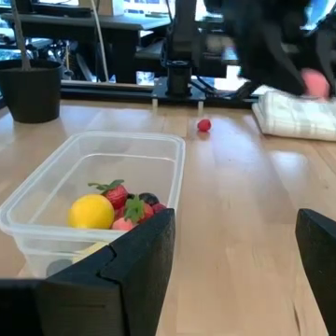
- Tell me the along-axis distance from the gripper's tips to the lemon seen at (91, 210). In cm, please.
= 15.2
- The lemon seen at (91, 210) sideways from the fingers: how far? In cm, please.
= 12.0 left
